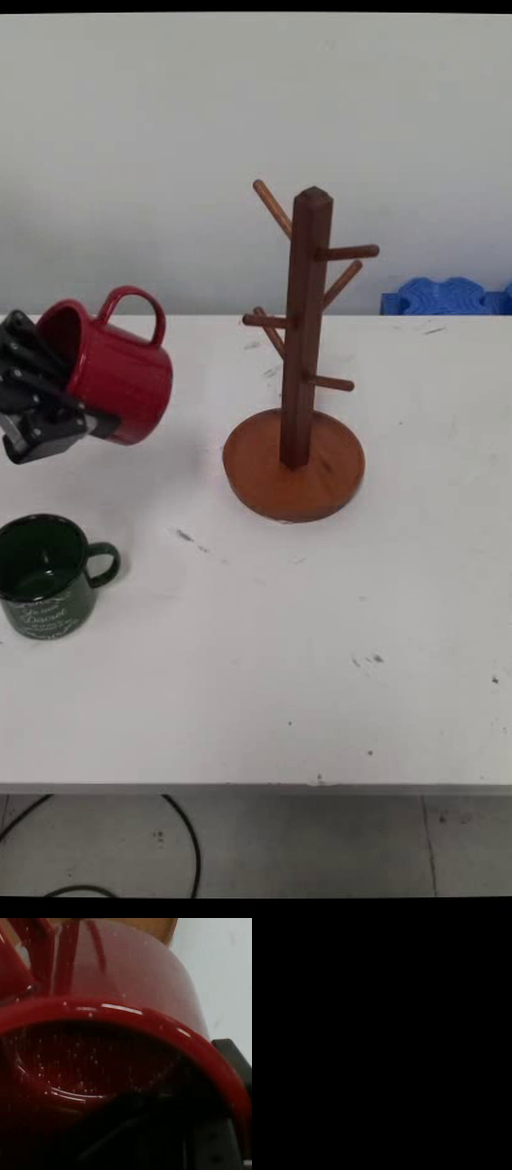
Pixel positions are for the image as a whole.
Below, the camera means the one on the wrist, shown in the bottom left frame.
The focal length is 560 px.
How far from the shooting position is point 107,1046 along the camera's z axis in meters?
0.220

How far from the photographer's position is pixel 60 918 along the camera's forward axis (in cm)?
43.1

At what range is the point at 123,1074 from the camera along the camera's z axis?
0.223 m

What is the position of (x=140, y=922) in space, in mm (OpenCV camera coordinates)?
(11, -93, 429)

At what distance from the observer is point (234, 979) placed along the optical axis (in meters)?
0.416

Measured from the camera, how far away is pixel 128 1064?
8.74 inches

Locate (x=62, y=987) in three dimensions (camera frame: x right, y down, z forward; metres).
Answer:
(-0.015, -0.014, 0.136)

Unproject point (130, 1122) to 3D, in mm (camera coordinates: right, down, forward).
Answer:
(1, 19, 138)

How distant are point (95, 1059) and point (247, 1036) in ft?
0.680

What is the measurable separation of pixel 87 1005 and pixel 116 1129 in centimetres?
3.0

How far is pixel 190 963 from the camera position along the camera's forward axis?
42.3cm

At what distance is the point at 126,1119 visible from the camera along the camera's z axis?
0.139 metres

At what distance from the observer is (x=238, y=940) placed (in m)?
0.424

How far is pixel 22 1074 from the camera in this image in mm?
213
